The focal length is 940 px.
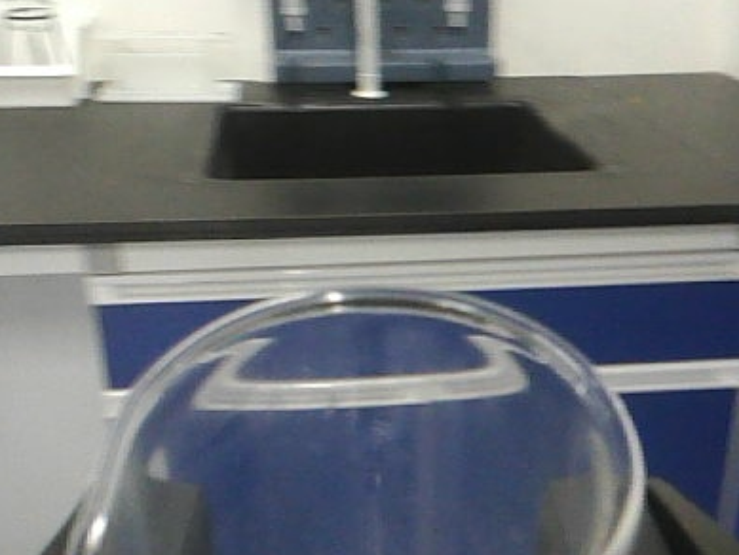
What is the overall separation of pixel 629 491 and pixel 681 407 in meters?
1.140

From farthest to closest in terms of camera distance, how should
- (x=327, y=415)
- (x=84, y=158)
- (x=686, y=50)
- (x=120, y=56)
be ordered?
1. (x=686, y=50)
2. (x=120, y=56)
3. (x=84, y=158)
4. (x=327, y=415)

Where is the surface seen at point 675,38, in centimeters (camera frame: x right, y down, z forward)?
(57.0, -44.5, 177.3)

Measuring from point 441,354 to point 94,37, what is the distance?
152.4 centimetres

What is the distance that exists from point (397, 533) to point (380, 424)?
14 millimetres

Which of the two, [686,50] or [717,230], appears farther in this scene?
[686,50]

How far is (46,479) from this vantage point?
1531 mm

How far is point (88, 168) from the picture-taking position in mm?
1199

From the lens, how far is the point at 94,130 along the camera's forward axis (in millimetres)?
1367

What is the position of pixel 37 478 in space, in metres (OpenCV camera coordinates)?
(-0.539, 0.326, 1.528)

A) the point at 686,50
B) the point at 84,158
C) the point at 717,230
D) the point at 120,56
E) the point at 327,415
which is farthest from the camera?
the point at 686,50

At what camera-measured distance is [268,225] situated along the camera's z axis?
3.383 feet

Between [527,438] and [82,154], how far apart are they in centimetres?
121.8

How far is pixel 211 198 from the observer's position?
108.9cm

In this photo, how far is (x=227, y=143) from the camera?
1435 millimetres

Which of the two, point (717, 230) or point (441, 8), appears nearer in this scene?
point (717, 230)

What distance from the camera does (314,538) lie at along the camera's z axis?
0.393 ft

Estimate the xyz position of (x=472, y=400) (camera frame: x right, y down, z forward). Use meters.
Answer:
(0.013, 0.016, 0.121)

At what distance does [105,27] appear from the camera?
65.78 inches

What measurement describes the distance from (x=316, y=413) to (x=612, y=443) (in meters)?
0.038

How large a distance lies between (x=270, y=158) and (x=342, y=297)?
144.1 centimetres

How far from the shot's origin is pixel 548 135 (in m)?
1.411

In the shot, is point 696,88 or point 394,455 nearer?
point 394,455
